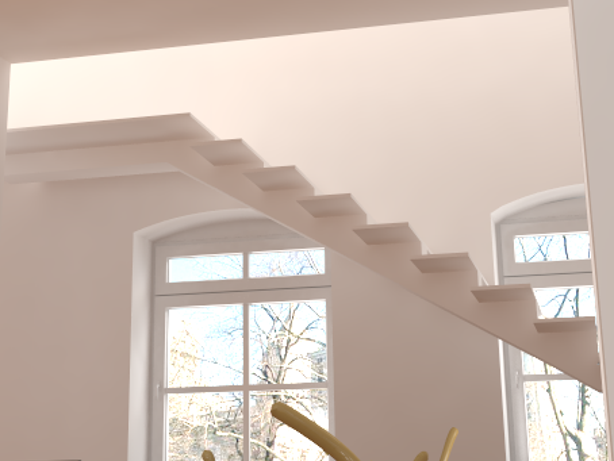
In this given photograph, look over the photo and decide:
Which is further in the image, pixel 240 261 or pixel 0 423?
pixel 240 261

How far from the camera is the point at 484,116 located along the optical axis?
739cm

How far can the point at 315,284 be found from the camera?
25.5ft

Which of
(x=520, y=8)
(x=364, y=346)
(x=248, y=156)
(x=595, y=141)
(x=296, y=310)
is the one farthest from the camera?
(x=296, y=310)

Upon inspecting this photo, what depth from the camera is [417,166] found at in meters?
7.43

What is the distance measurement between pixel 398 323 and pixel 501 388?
0.71 m

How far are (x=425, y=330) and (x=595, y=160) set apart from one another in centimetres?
651

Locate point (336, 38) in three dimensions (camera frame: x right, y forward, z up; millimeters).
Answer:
(189, 7722, 1247)

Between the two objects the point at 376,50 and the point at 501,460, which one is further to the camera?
the point at 376,50

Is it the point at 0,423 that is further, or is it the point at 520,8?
the point at 0,423

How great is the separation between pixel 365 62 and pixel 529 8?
1677 mm

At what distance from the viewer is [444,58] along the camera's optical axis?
7521mm

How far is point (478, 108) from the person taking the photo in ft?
24.3

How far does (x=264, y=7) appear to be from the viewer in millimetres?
6078

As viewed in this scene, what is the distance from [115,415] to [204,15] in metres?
2.74

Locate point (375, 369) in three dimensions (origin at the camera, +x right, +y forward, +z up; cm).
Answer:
(41, 725, -82)

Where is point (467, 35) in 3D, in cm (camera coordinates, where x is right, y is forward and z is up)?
(101, 752, 123)

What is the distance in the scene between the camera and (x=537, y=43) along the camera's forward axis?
740cm

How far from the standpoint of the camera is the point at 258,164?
6.96 m

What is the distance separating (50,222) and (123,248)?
22.1 inches

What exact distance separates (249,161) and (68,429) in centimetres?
212

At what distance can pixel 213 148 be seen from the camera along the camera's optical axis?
6.64m

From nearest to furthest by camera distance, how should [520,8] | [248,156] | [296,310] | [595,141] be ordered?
[595,141], [520,8], [248,156], [296,310]
